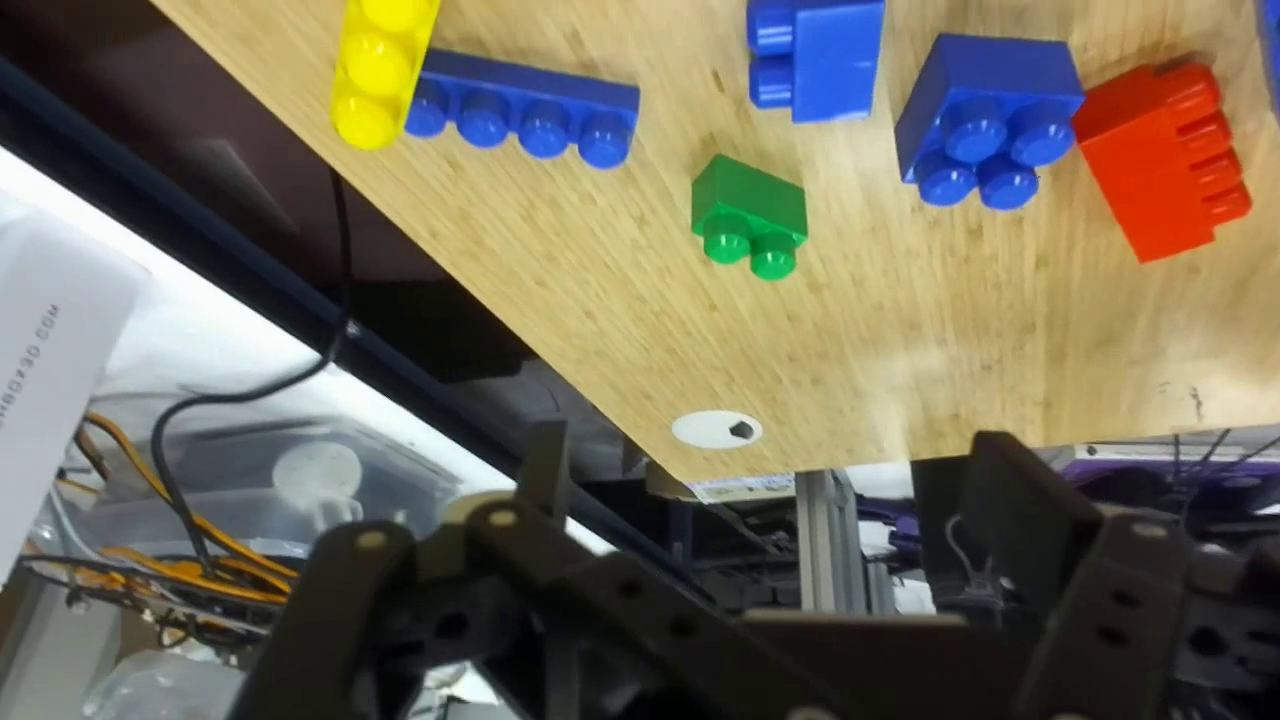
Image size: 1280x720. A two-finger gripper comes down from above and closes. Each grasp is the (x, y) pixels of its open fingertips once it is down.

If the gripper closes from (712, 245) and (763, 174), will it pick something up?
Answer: Yes

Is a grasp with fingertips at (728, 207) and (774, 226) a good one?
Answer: No

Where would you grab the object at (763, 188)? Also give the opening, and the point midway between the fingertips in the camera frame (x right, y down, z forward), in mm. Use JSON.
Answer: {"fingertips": [[684, 197], [815, 235]], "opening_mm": 86, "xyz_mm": [67, -88, 437]}

